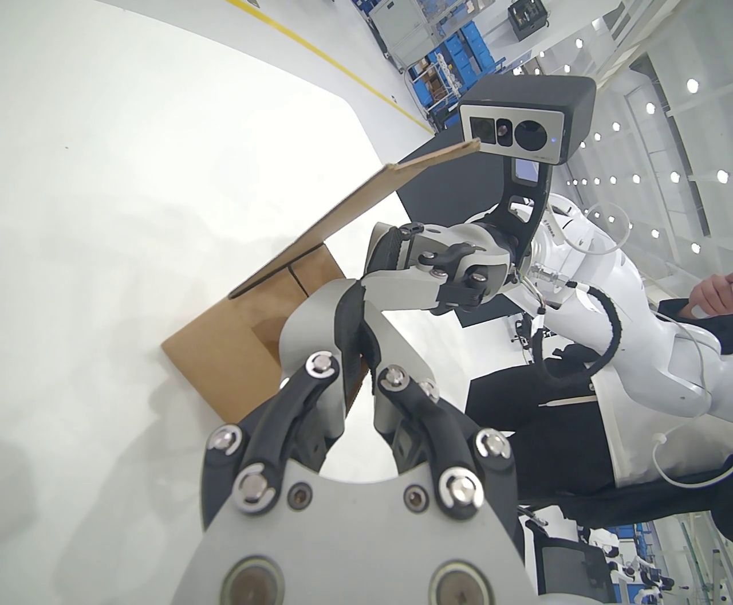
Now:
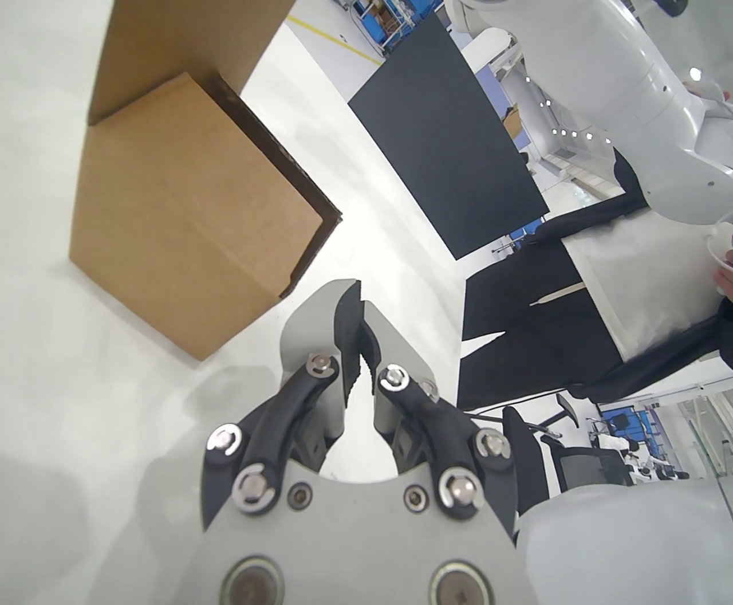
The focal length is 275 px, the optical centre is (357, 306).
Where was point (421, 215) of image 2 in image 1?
hidden
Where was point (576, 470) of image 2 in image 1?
[557, 563]
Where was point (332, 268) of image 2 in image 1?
hidden
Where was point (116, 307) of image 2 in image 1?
[190, 392]
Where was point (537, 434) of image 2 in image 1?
[522, 518]
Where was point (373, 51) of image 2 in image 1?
[419, 113]
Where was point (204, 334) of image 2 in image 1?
hidden
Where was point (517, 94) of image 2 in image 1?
hidden
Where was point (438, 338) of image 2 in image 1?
hidden
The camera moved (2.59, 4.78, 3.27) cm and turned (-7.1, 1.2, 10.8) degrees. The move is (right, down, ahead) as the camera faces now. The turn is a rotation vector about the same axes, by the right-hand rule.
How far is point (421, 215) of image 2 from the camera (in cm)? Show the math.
Same point in image 1: hidden, so can't triangulate
Estimated depth ≈ 53.2 cm
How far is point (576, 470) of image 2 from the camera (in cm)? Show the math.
Same point in image 1: (557, 563)
Lens distortion: too large to triangulate
Estimated depth ≈ 126.6 cm
